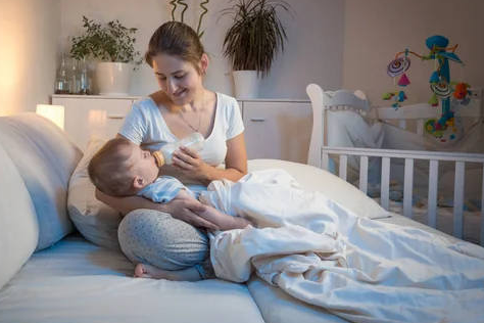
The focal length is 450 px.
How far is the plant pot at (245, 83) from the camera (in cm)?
316.0
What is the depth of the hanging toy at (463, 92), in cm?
202.4
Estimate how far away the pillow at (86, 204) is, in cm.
149.8
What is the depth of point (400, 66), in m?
2.262
